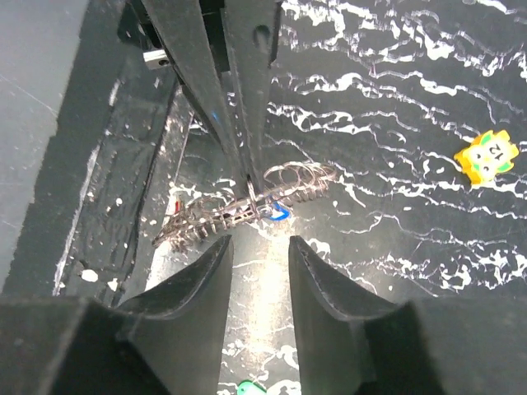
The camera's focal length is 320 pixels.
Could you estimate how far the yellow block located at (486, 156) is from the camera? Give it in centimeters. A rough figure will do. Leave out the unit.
41
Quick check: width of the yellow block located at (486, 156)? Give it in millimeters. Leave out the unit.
70
